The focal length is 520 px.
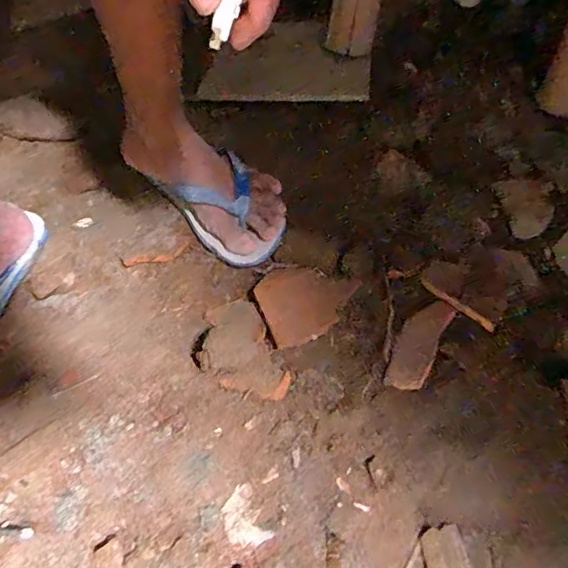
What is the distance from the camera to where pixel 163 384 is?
494 millimetres

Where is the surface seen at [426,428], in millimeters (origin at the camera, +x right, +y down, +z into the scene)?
(129, 131, 468)

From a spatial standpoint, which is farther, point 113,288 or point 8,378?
point 113,288

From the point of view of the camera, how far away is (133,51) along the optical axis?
503 millimetres

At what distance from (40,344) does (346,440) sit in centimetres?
32.5

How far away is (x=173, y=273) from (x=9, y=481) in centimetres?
24.8

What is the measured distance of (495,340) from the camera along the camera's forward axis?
1.633ft

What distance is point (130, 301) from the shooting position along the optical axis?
1.841 feet

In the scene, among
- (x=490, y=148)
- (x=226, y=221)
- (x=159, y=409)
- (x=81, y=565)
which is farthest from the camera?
(x=490, y=148)

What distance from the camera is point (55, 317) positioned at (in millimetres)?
554

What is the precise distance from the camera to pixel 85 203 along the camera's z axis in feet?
2.14

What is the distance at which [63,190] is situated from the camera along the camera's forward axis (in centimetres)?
66.3

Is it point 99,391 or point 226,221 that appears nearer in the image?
point 99,391

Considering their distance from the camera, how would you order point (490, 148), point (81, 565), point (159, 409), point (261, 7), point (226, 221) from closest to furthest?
point (261, 7) → point (81, 565) → point (159, 409) → point (226, 221) → point (490, 148)

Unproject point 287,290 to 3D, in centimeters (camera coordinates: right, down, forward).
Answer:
(0.4, 0.7, 54.7)

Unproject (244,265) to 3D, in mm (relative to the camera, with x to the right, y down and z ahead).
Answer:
(-43, -21, 567)

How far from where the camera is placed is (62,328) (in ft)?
1.79

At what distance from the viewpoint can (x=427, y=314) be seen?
20.61 inches

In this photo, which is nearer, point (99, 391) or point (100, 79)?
point (99, 391)

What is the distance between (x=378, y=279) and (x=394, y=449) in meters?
0.18

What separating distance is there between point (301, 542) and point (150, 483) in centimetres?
13.6

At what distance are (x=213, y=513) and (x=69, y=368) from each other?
20.4 centimetres

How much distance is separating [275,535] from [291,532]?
0.01m
